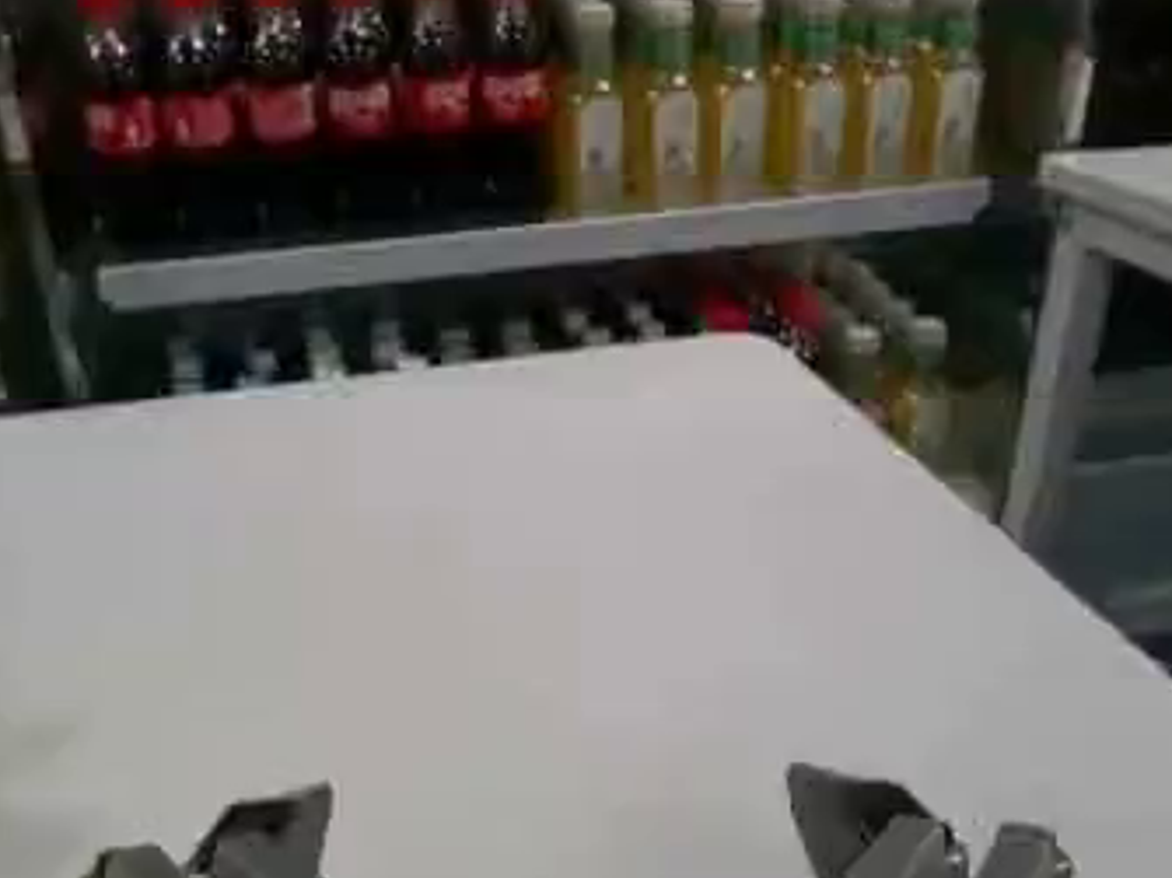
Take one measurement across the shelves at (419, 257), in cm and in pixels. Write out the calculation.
Actual span ~ 87.2 cm
Endpoints: (103, 291), (991, 198)
Span in the image = sqrt((991 - 103)**2 + (291 - 198)**2) = 893 px
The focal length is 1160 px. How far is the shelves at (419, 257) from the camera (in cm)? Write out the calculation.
Depth = focal length * actual span / span in the image = 1160 * 87.2 / 893 = 113.3 cm
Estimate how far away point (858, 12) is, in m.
1.092
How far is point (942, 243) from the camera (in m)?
1.329
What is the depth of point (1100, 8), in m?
1.024
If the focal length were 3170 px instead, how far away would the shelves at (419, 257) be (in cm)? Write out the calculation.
Depth = focal length * actual span / span in the image = 3170 * 87.2 / 893 = 309.5 cm
